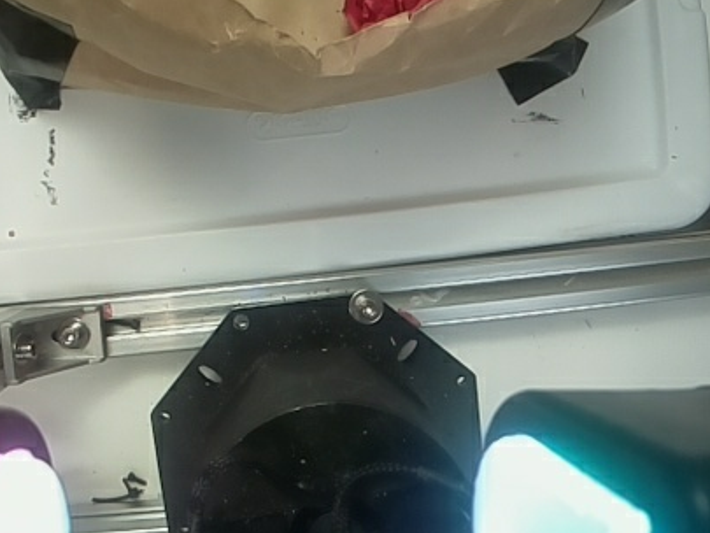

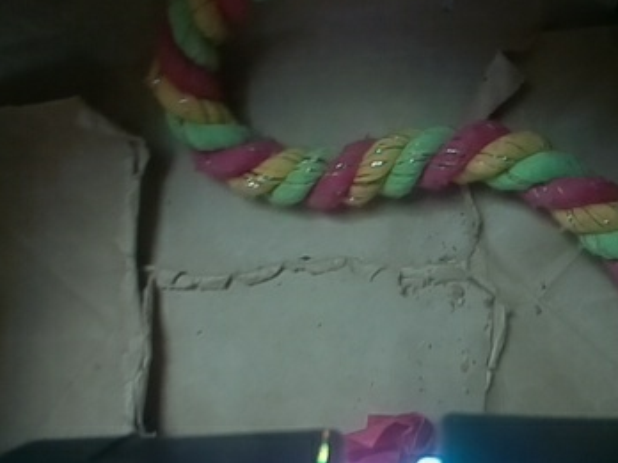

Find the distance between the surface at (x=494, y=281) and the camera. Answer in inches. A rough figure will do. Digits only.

7

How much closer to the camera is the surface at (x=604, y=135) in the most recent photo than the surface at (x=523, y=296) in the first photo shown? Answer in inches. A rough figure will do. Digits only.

5

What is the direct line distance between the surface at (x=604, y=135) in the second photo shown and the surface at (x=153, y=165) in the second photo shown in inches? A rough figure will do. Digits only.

6

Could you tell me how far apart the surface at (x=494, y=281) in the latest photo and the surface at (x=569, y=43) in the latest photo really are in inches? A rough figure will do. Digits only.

3

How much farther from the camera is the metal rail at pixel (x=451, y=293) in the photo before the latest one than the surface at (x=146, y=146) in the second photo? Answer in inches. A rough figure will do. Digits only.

3

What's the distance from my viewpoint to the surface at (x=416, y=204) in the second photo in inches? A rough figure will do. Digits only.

7

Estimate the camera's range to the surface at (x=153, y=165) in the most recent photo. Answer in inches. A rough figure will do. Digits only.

8

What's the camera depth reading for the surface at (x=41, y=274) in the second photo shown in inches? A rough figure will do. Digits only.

8

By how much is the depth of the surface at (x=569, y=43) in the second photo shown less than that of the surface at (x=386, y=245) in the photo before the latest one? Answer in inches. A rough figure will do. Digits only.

4

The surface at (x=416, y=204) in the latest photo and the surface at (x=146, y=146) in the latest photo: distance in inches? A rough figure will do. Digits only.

3

